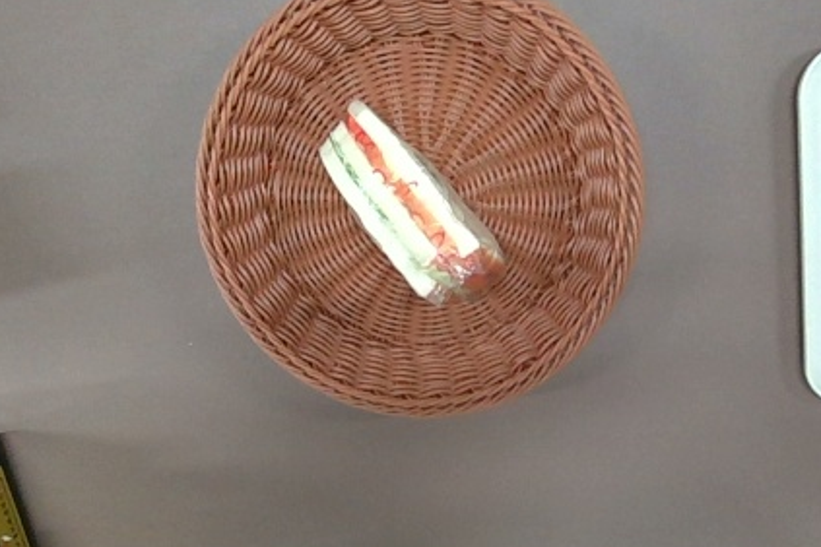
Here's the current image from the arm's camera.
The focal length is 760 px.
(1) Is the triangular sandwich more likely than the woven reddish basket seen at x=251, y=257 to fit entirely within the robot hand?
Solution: yes
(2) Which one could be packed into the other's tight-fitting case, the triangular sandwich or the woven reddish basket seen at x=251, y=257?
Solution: the triangular sandwich
